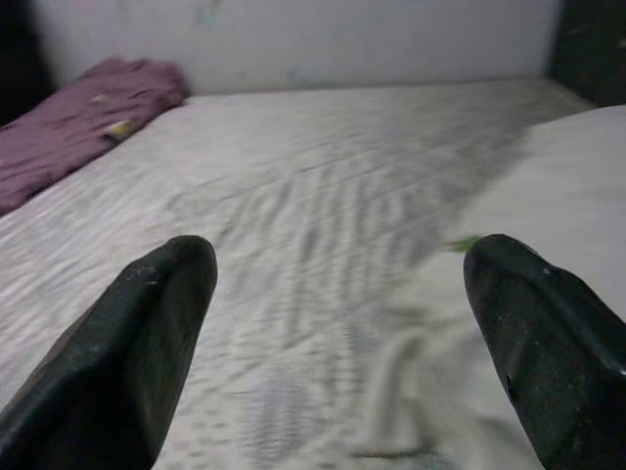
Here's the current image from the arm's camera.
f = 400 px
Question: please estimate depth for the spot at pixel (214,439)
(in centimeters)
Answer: Maybe 35.0 cm.

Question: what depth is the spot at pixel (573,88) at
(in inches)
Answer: 41.6 in.

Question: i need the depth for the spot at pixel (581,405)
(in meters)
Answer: Maybe 0.063 m.

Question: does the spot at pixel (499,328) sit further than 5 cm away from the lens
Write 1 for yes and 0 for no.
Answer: 1

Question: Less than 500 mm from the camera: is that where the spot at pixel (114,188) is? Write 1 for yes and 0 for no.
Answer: 0

